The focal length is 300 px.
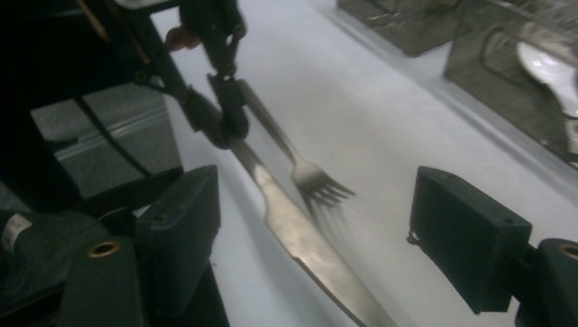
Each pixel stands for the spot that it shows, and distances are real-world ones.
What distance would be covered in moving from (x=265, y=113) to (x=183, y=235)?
0.699 feet

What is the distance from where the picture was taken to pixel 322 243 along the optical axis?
189 millimetres

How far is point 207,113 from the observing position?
182 mm

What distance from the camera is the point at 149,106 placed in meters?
1.358

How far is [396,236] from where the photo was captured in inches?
7.41

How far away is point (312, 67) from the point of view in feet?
1.014

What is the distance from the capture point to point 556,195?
0.634 ft

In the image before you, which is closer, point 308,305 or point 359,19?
point 308,305

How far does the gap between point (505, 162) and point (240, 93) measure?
0.193 m

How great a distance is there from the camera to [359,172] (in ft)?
0.727

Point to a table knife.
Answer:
(300, 239)

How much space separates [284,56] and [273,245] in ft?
0.717

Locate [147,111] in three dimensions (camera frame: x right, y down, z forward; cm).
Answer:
(-63.9, -23.9, 134.1)

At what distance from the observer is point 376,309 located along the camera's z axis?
0.162 m

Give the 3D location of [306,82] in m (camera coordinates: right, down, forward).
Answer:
(0.017, -0.081, 0.296)

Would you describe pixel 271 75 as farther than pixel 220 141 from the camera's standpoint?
Yes
